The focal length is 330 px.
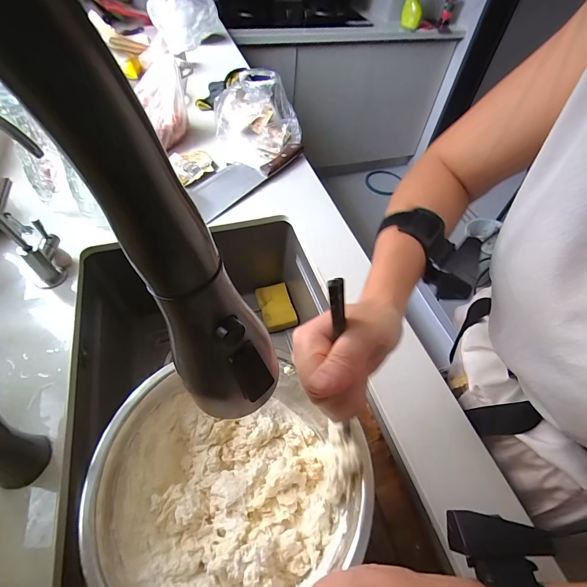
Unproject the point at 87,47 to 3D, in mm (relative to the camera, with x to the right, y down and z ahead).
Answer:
(-44, -53, 70)

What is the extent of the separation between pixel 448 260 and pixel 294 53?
63.03 inches

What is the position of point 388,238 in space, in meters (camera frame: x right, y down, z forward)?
(0.085, -0.049, 0.291)

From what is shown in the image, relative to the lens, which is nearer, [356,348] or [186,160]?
[356,348]

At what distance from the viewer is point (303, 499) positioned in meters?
0.337

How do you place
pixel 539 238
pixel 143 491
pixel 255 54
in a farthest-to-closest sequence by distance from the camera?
1. pixel 255 54
2. pixel 143 491
3. pixel 539 238

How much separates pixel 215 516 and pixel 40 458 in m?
0.185

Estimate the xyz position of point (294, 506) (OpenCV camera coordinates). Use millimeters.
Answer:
(1, 217, 331)

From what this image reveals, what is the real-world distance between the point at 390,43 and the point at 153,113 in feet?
5.604

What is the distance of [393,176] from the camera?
80.02 inches

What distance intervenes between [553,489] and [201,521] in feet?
1.176

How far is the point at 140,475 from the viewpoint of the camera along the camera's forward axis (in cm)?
32.3

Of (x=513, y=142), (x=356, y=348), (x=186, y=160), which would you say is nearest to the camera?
(x=356, y=348)

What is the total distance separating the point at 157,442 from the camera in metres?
0.345

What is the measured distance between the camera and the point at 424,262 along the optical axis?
0.295m

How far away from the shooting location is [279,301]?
69.8cm

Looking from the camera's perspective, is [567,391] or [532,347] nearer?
[567,391]

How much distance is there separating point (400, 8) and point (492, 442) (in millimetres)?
2221

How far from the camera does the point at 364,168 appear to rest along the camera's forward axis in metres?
2.097

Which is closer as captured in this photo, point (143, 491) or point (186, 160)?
point (143, 491)

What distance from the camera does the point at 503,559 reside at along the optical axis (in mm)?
241

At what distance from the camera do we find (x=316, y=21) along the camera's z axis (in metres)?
1.631
